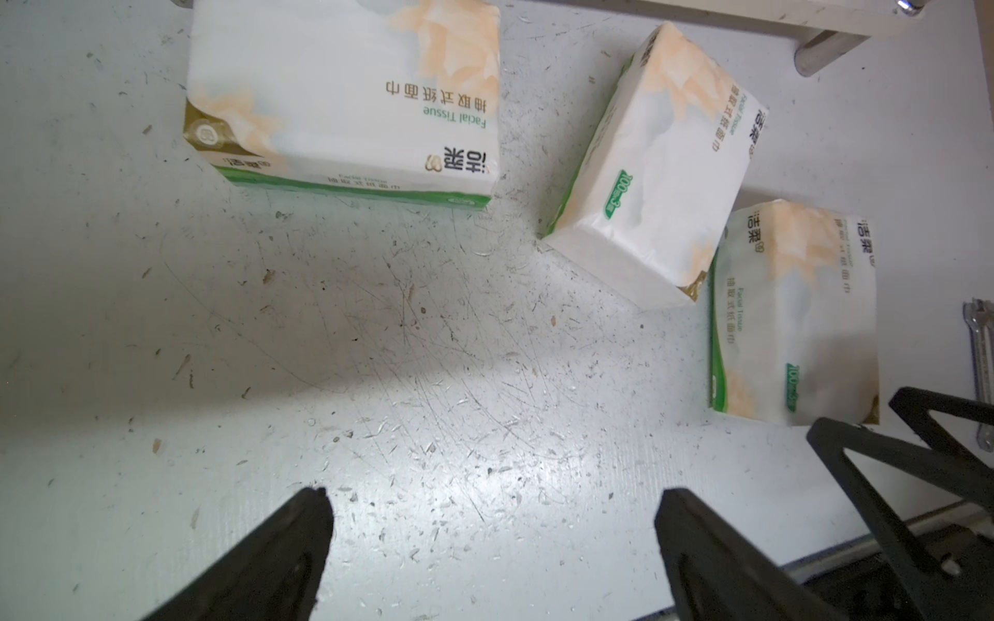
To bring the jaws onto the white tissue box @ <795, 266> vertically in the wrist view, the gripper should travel 1.3 centimetres up.
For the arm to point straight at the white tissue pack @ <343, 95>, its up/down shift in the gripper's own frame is 9.8 centimetres up.
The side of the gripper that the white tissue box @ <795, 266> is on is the right.
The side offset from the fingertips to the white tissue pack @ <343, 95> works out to 6.6 centimetres left.
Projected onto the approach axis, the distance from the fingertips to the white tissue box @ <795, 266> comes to 14.2 centimetres.
